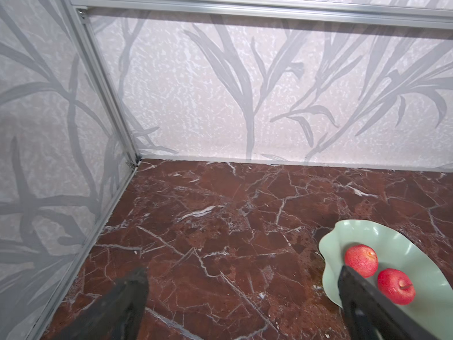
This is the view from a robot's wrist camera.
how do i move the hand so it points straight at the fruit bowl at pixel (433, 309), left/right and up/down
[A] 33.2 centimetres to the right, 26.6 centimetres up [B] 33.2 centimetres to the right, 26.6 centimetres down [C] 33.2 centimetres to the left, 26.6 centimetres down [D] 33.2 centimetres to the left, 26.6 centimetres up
B
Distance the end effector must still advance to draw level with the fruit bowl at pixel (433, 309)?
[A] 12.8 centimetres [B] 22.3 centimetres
A
